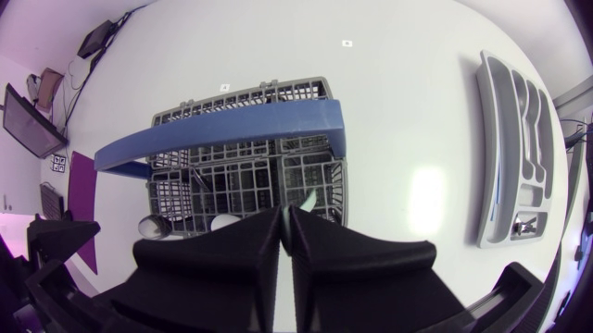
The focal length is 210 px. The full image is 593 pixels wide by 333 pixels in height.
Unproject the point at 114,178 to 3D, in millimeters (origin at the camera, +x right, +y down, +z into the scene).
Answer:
(-412, 53, 375)

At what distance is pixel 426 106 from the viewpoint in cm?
28.9

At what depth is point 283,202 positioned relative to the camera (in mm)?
186

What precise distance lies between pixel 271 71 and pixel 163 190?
0.26 m

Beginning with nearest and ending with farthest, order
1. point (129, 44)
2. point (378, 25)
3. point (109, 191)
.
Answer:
point (378, 25) → point (109, 191) → point (129, 44)

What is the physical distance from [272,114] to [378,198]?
0.24m

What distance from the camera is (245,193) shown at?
19.4 cm

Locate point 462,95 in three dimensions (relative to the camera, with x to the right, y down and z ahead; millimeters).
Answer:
(325, -112, 279)

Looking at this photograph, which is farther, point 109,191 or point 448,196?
point 109,191

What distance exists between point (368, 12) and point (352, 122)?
0.835 ft

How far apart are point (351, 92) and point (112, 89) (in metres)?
0.63

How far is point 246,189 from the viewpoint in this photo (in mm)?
194

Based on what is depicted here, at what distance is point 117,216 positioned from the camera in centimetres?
35.8

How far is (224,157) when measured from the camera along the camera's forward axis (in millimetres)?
200

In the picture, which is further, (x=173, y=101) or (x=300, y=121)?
(x=173, y=101)

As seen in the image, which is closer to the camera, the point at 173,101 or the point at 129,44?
the point at 173,101

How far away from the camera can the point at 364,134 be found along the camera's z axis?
11.84 inches

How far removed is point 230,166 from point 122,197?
14.33 inches

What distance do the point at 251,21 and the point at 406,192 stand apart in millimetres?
432

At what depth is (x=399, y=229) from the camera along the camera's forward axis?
10.58 inches

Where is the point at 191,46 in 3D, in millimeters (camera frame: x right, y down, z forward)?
(-216, -245, 390)

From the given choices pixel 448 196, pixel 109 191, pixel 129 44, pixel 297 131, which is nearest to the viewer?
pixel 297 131

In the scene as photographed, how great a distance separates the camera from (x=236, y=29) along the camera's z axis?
0.38 m
